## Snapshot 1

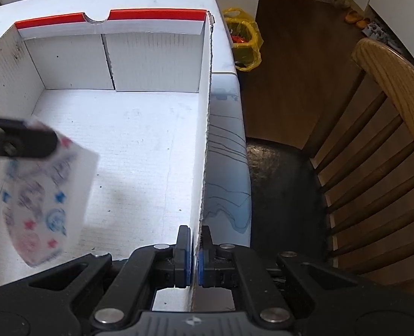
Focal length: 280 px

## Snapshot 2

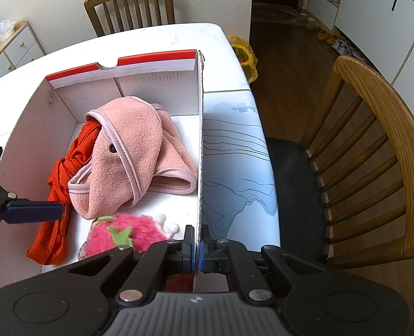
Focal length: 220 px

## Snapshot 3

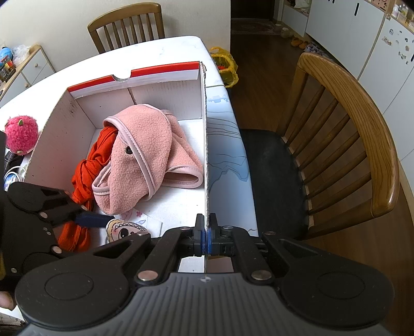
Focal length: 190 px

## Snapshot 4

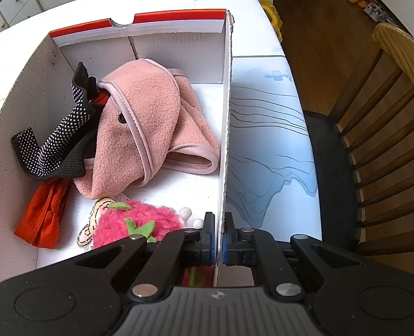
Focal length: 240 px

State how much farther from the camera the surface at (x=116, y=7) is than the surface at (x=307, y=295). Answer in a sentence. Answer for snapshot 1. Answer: The extra depth of the surface at (x=116, y=7) over the surface at (x=307, y=295) is 288 mm.
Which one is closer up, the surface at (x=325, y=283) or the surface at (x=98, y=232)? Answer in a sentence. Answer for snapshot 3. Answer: Of the surface at (x=98, y=232) and the surface at (x=325, y=283), the one nearer the lens is the surface at (x=325, y=283).
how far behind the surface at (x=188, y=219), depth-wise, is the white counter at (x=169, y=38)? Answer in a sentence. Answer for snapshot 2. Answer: The additional distance from the camera to the white counter at (x=169, y=38), beyond the surface at (x=188, y=219), is 162 mm.
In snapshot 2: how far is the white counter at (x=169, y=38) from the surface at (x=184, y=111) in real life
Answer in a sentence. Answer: The real-world distance between the surface at (x=184, y=111) and the white counter at (x=169, y=38) is approximately 215 mm.
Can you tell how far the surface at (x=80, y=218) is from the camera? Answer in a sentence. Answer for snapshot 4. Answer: The range from the camera to the surface at (x=80, y=218) is 185 mm.
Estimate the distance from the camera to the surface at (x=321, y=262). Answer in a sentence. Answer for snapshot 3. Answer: The distance from the camera to the surface at (x=321, y=262) is 63 mm.
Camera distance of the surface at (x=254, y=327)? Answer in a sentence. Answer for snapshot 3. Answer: From the lens, the surface at (x=254, y=327) is about 38 mm away.
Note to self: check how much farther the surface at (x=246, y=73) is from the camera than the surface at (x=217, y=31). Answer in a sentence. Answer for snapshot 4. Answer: Subtracting the depth of the surface at (x=217, y=31) from that of the surface at (x=246, y=73) gives 66 mm.
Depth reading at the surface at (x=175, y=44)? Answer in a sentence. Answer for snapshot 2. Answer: Measured from the camera, the surface at (x=175, y=44) is 334 mm away.
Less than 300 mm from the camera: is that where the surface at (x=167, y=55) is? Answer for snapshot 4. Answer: yes
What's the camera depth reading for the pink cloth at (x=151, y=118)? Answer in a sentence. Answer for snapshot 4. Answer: The distance from the camera to the pink cloth at (x=151, y=118) is 165 mm.
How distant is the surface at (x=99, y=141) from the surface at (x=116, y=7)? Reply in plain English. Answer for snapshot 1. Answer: Straight-line distance, the surface at (x=116, y=7) to the surface at (x=99, y=141): 250 mm.
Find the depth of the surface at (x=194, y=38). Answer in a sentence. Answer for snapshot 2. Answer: The surface at (x=194, y=38) is at a depth of 337 mm.
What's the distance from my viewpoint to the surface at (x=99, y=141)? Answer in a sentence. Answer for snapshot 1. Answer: The distance between the lens and the surface at (x=99, y=141) is 244 mm.
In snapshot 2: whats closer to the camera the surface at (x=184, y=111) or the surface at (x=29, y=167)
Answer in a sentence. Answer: The surface at (x=184, y=111) and the surface at (x=29, y=167) differ in depth, and the closer of them is the surface at (x=29, y=167).
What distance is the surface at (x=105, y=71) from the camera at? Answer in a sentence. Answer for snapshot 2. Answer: The distance from the camera to the surface at (x=105, y=71) is 192 mm.
